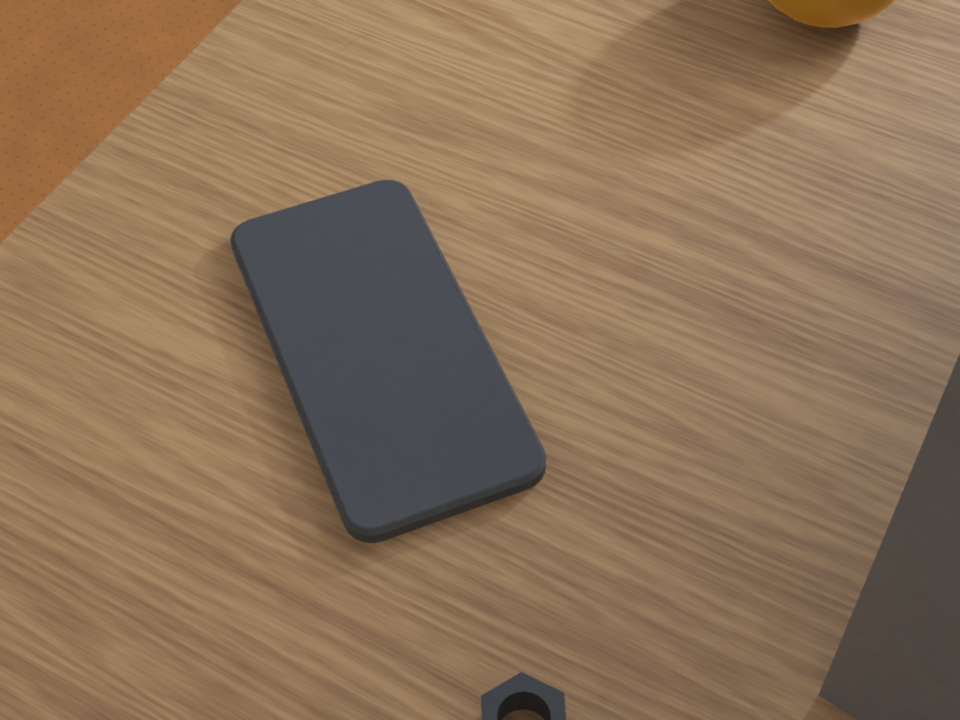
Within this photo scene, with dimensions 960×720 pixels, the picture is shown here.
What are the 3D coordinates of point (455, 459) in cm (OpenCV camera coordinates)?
(-0.8, 3.4, 51.1)

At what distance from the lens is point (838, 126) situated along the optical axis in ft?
2.02

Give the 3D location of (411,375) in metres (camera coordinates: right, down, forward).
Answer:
(-0.025, 0.006, 0.533)

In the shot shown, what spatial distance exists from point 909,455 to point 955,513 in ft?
0.53

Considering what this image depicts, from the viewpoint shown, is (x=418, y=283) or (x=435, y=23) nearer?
(x=418, y=283)

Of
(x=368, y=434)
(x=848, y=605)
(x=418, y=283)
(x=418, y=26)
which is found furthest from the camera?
(x=418, y=26)

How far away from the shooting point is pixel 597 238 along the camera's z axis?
1.909 ft

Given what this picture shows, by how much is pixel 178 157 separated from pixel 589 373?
7.85 inches

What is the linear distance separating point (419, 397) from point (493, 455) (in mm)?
36

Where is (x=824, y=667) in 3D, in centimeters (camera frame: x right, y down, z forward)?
(11.0, 9.8, 47.2)

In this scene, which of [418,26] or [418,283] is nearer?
[418,283]

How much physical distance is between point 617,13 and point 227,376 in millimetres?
253

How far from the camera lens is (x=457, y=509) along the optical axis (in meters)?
0.50

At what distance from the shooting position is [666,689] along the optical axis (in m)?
0.47

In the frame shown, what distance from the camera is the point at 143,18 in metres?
1.92

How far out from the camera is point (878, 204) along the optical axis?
0.59 meters

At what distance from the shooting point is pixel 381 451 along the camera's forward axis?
0.51 meters

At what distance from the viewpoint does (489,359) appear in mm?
537

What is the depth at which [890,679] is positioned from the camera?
43.2 cm

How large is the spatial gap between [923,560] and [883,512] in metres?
0.13

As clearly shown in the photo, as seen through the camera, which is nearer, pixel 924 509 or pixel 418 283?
pixel 924 509

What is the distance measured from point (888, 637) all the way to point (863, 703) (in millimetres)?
43

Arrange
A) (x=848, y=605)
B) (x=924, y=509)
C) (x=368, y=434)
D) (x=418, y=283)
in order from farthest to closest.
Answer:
(x=418, y=283) → (x=368, y=434) → (x=848, y=605) → (x=924, y=509)
